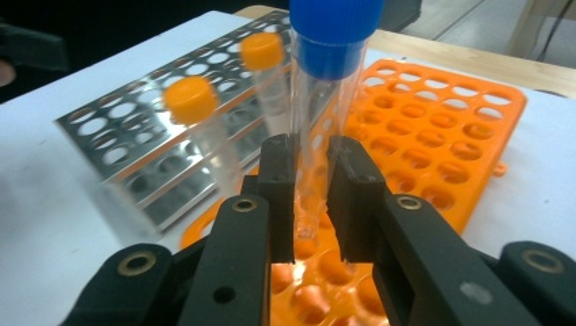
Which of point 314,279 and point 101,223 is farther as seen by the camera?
point 101,223

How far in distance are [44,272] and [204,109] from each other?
0.205 metres

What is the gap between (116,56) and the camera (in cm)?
48.0

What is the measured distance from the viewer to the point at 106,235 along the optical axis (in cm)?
23.6

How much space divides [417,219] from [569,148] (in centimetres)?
26.6

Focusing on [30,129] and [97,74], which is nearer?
[30,129]

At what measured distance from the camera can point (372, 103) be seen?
0.231m

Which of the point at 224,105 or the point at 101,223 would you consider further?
the point at 101,223

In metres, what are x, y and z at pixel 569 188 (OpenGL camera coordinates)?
(0.207, -0.019, -0.215)

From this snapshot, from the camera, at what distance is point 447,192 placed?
0.167 m

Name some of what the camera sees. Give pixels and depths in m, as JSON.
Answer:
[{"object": "orange rack", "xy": [442, 129], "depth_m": 0.202}, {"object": "blue cap", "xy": [334, 41], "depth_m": 0.052}]

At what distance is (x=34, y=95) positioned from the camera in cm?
41.7

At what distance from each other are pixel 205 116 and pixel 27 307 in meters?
0.202

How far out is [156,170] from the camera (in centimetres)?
21.2

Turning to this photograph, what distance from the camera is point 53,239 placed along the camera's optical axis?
239mm

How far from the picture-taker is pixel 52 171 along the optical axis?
299 mm

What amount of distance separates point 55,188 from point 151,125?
6.21 inches

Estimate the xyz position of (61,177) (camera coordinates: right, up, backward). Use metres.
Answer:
(-0.224, -0.014, -0.291)
